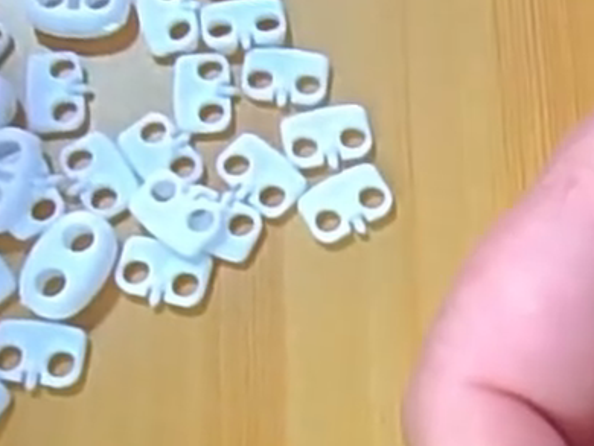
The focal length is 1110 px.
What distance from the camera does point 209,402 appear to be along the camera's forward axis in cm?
21.4

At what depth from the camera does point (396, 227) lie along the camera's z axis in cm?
22.4

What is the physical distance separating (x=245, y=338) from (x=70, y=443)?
3.8cm

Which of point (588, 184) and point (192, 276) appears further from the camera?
point (192, 276)

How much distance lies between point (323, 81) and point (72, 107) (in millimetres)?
53

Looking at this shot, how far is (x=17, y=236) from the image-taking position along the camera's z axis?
22.4cm

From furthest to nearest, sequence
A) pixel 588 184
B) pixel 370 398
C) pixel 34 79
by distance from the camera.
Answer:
pixel 34 79
pixel 370 398
pixel 588 184

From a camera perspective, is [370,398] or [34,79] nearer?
[370,398]

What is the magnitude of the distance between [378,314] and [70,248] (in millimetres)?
62

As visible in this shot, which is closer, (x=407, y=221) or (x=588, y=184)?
(x=588, y=184)

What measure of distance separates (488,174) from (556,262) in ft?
0.358

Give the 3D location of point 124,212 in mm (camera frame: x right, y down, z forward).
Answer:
(-35, -2, 225)

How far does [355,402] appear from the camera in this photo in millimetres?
213

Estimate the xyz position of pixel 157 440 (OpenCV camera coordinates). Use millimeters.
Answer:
(-26, 41, 213)

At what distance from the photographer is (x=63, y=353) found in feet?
0.711

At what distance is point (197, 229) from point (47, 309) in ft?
0.107

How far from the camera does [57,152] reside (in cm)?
23.1

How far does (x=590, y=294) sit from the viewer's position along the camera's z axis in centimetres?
11.9

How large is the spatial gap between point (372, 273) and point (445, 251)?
15 millimetres

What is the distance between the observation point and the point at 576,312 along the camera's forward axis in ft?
0.388

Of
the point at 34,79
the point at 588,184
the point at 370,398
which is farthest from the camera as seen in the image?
the point at 34,79

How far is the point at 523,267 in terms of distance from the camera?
12.1cm

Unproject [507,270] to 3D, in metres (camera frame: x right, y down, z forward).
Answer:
(0.023, 0.005, 0.122)
